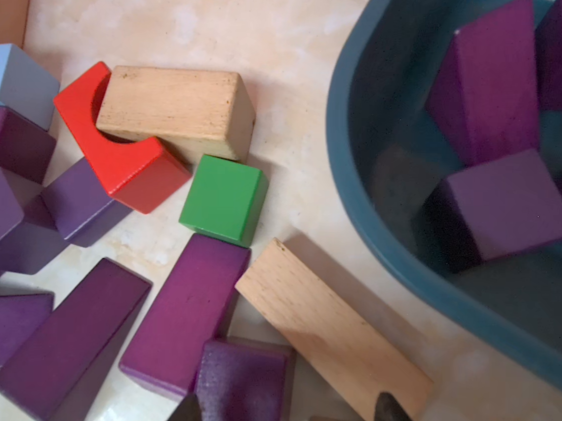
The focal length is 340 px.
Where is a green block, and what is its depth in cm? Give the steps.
Pixel: (229, 187)
Endpoints: (213, 237), (235, 162)
Size in pixels = sqrt((235 - 213)^2 + (237 - 162)^2) = 78 px
Actual size ≈ 3.1 cm
Depth = focal length * actual size / size in pixels = 340 * 3.1 / 78 = 13.5 cm
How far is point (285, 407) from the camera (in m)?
0.116
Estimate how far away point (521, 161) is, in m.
0.109
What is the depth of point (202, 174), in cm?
14.5
